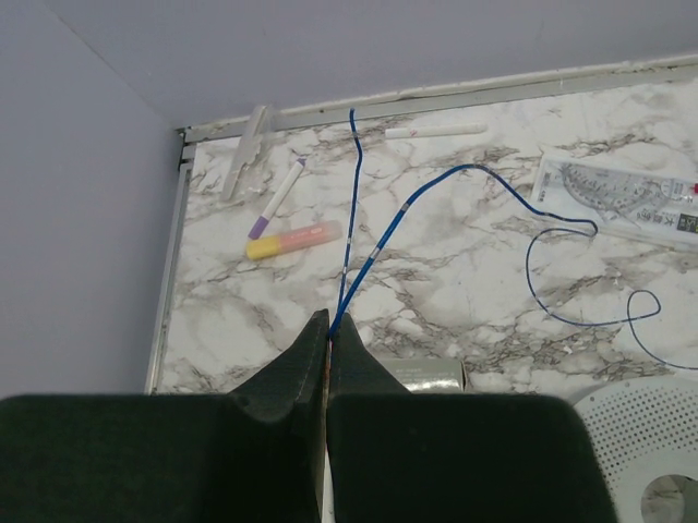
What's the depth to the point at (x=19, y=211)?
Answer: 41.3 cm
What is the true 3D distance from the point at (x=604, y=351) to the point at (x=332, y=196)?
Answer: 34.7 cm
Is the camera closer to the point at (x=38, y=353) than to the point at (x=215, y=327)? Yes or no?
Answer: Yes
